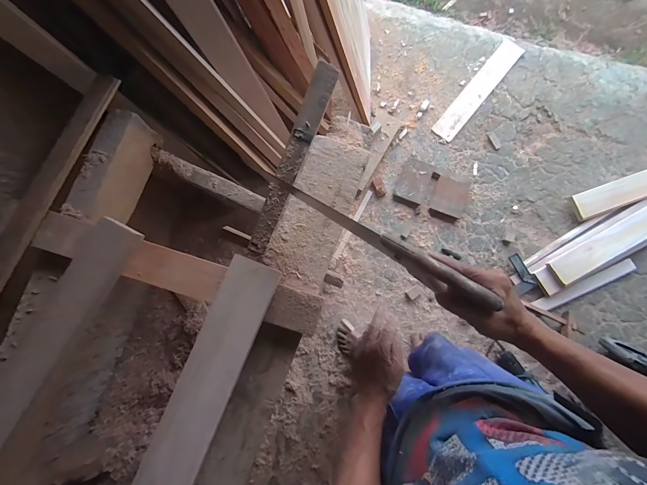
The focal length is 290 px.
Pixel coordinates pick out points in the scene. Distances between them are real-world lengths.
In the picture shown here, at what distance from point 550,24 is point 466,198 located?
3.724ft

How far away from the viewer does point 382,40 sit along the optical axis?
1.481m

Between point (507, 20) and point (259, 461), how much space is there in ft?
8.059

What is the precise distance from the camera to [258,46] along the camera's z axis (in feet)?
3.054

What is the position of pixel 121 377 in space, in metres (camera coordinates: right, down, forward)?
(-0.827, 0.552, 1.201)

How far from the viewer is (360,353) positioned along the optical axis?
1.732 ft

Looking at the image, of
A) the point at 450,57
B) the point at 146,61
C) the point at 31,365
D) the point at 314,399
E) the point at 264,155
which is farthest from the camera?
the point at 450,57

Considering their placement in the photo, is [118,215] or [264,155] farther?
[264,155]

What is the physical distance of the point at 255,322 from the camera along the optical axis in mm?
575

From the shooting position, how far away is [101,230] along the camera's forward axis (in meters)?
0.584

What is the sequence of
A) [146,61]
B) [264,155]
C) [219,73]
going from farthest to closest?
1. [264,155]
2. [219,73]
3. [146,61]

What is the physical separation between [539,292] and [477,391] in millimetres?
1077

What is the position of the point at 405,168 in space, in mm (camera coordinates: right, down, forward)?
(379, -344, 1364)

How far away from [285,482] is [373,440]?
1.007 metres

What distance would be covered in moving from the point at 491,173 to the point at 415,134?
39.8 cm

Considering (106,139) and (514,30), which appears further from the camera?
(514,30)

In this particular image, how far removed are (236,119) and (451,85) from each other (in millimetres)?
1132

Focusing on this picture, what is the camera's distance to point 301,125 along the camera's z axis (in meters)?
0.716

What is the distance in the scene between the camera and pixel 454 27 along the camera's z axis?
1.482 m

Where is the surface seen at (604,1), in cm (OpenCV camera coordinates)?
(157.4, -135.2, 164.4)

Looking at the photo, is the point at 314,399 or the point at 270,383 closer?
the point at 270,383

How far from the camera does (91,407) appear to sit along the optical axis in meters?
1.178

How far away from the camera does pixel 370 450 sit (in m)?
0.437
